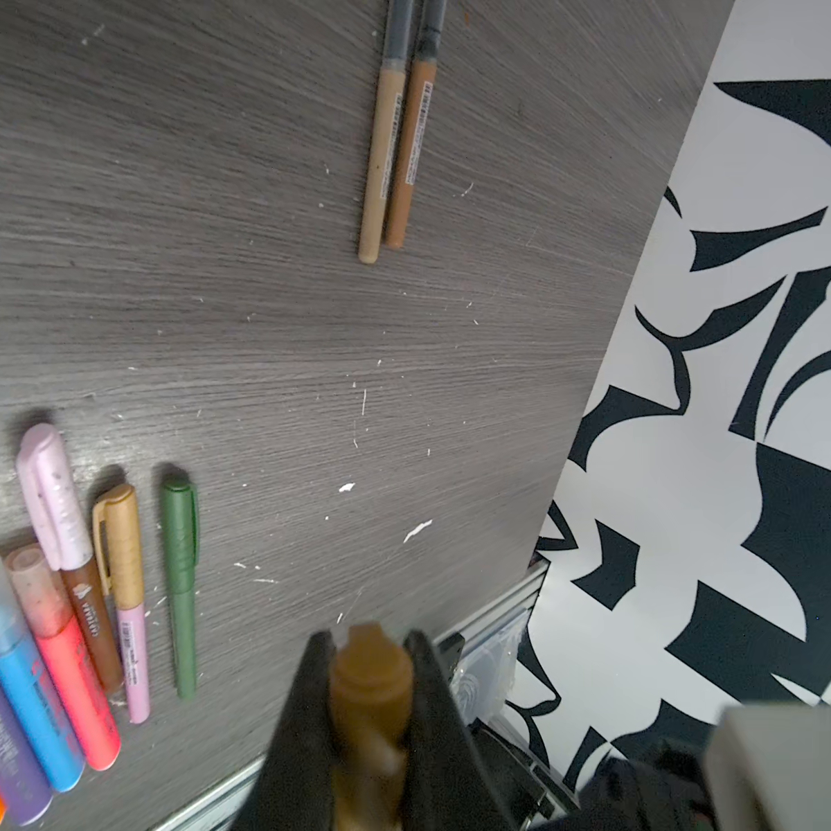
[INFO] 3D dist the tan pen at <372, 171> to the pink cap at <40, 462>: 18.3 cm
[INFO] farther from viewpoint the tan pen at <372, 171> vs the pink cap at <40, 462>: The tan pen
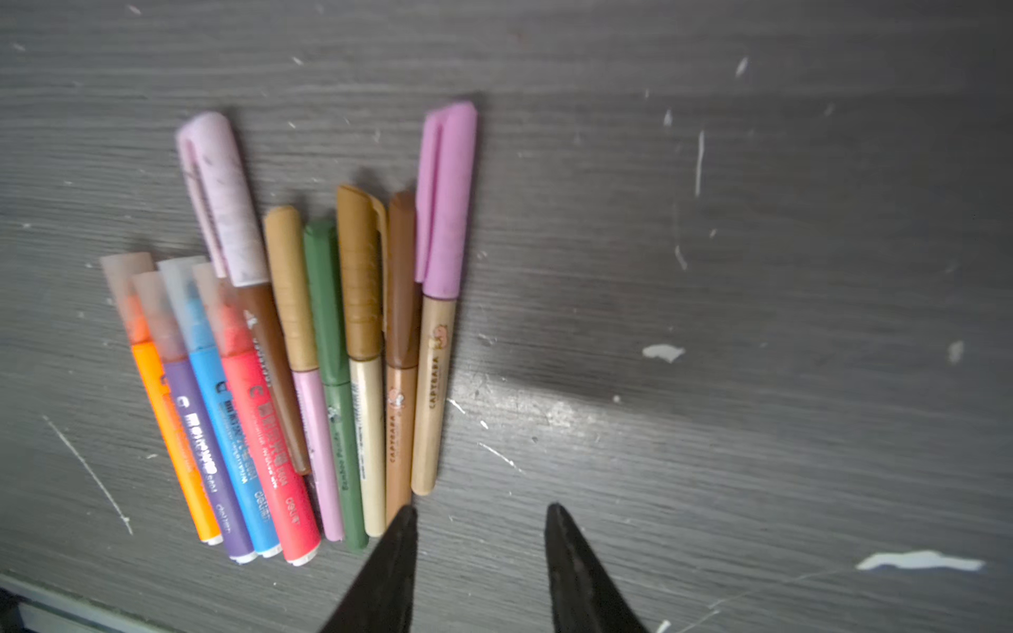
[INFO] 3D dist the pink cap at <441, 196> to the tan pen at <360, 209>: 2.9 cm
